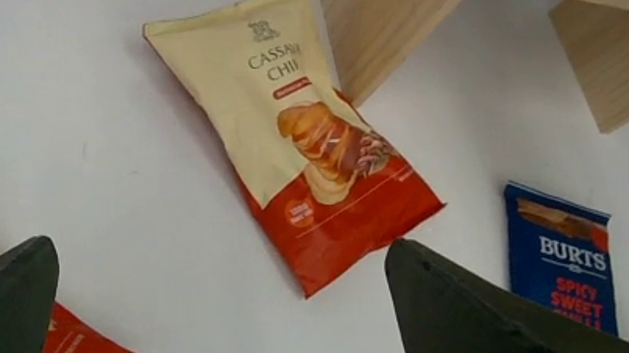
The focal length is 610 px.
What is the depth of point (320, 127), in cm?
55.8
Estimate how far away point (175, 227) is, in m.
0.52
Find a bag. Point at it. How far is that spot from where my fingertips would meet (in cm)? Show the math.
Where the fingertips would meet: at (227, 256), depth ~ 14.9 cm
Bag: at (331, 191), depth ~ 54.0 cm
Forward = object depth - fingertip depth = 54.0 - 14.9 = 39.1 cm
Right of the fingertips ~ 8.8 cm
Down from the fingertips ~ -0.7 cm
Total distance = sqrt(forward**2 + right**2 + down**2) = sqrt(39.1**2 + 8.8**2 + (-0.7)**2) = 40.1 cm
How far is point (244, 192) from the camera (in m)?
0.54
